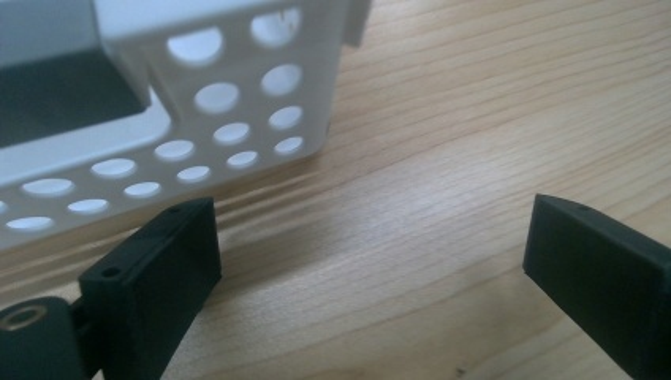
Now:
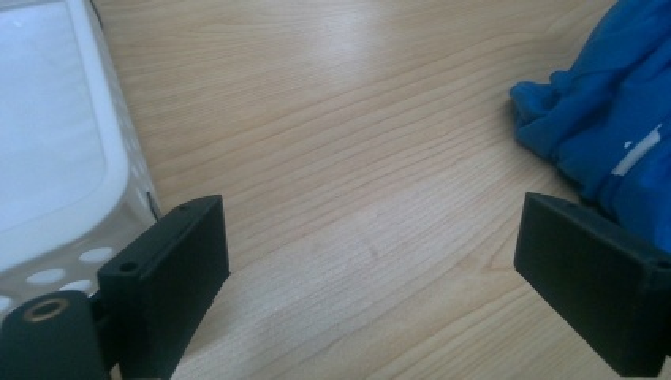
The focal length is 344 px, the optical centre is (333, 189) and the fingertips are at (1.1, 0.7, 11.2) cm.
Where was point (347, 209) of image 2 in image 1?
[527, 109]
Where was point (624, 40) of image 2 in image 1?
out of view
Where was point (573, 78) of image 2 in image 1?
out of view
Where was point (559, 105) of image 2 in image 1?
out of view
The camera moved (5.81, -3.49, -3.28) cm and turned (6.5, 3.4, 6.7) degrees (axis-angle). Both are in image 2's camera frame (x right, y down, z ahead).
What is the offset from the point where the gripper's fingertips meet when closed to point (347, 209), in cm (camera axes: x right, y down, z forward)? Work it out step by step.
Match in image 1: (527, 109)
Lens distortion: small
With the camera's turn undone = (527, 109) rotated by (-6.5, -3.4, -6.7) degrees = (489, 131)
Shift in x = 489 - 347 = 142 px
Pixels from centre = 489 - 333 = 156 px
Depth = (focal length * move right - pixels from centre * move ahead) / shift = (344 * 5.81 - 156 * (-3.28)) / 142 = (1998.64 - (-511.68)) / 142 = 2510.32 / 142 = 17.7 cm
Right of the camera = (x - centre x) * depth / focal length = (347 - 333) * 17.7 / 344 = 0.7 cm
Down from the camera = (y - centre y) * depth / focal length = (209 - 189) * 17.7 / 344 = 1.0 cm
Offset = (right, down, depth) - fingertips = (0.7, 1.0, 17.7) - (1.1, 0.7, 11.2) = (-0.4, 0.3, 6.5) cm
Would closing now pinch that exact spot? no
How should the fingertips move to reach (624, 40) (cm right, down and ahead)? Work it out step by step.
Match in image 1: out of view, so can't triangulate
Depth ≈ 16.3 cm
Right of the camera = (x - centre x) * depth / focal length = (624 - 333) * 16.3 / 344 = 13.8 cm
Down from the camera = (y - centre y) * depth / focal length = (40 - 189) * 16.3 / 344 = -7.1 cm
Offset = (right, down, depth) - fingertips = (13.8, -7.1, 16.3) - (1.1, 0.7, 11.2) = (12.7, -7.8, 5.1) cm
Would closing now pinch that exact spot? no
